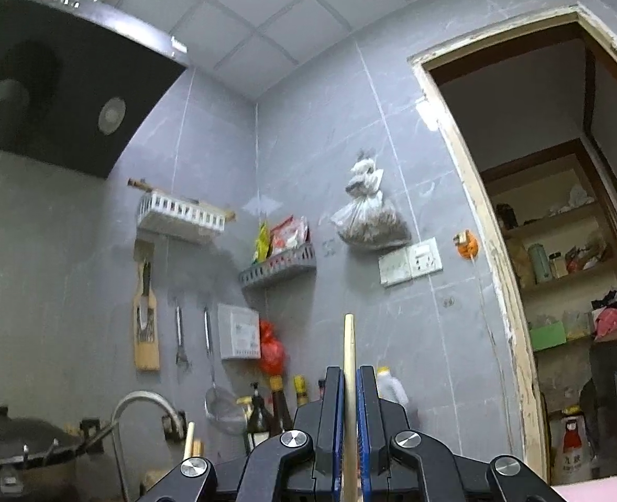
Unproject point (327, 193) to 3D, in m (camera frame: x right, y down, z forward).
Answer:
(0.061, -0.192, 1.055)

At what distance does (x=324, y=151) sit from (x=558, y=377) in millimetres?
1764

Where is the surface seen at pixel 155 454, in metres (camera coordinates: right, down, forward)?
(-0.396, 0.476, 0.610)

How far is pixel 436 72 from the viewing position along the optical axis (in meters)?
0.982

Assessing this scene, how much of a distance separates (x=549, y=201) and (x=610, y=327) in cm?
93.9

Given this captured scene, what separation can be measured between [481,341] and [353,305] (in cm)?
36.9

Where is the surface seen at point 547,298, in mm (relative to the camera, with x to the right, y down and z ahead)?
(1438, 250, 1544)

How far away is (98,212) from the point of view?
0.742 metres

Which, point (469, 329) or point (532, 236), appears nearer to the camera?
point (469, 329)

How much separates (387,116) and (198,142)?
26.90 inches

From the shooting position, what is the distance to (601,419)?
824mm

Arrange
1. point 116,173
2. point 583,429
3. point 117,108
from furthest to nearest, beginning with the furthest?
point 583,429 → point 116,173 → point 117,108

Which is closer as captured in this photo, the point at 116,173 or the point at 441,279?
the point at 441,279

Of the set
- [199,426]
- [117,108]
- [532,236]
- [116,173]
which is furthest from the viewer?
[532,236]

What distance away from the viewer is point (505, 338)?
0.617 meters

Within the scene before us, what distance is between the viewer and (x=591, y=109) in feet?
3.739

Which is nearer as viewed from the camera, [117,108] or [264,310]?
[117,108]

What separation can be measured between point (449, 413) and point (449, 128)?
78.2 centimetres

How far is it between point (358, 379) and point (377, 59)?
50.14 inches

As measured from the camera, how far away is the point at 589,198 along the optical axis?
141.3 cm

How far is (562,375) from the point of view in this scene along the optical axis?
1335 millimetres

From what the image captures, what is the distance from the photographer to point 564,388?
1.293 meters

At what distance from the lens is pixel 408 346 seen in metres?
0.760
